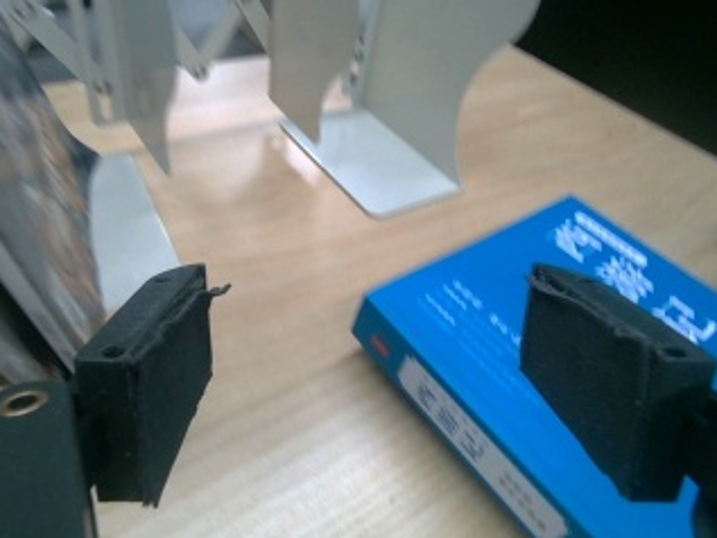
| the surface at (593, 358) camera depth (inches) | 3.0 |
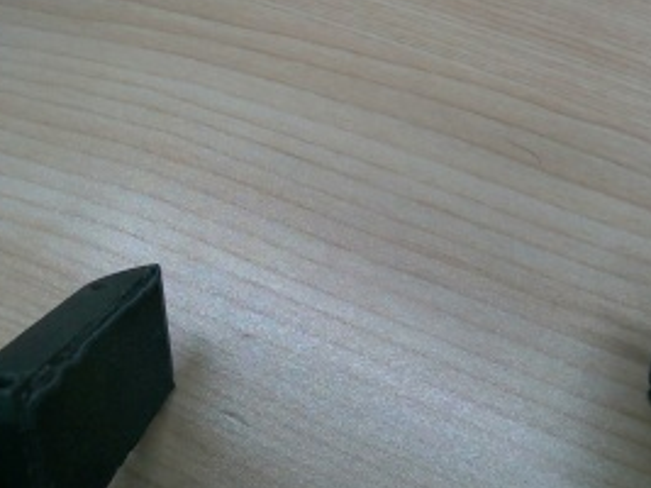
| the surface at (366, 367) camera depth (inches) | 3.9 |
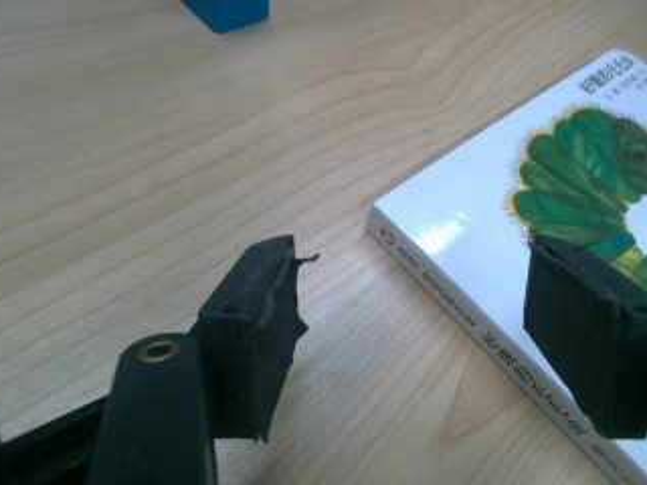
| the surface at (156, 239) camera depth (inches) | 5.8 |
